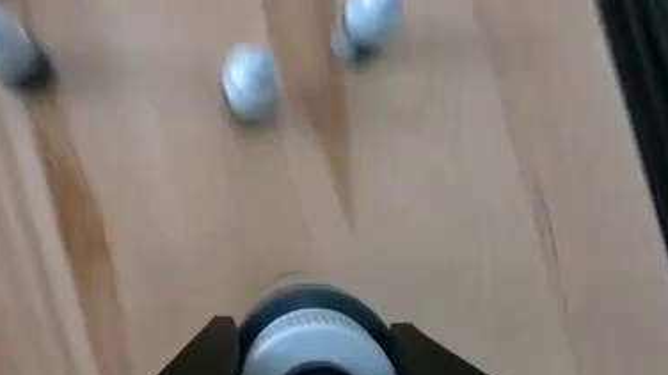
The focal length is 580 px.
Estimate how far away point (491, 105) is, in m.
0.220
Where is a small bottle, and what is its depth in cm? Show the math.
Location: (370, 18)
Opposite edges: (342, 5), (399, 26)
Apparent span = sqrt((399 - 342)^2 + (26 - 5)^2) = 61 px
Real span: about 2.0 cm
Distance from the camera = focal length * real span / apparent span = 580 * 2.0 / 61 = 19.0 cm
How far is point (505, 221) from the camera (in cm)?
21.9
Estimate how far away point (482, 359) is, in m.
0.216
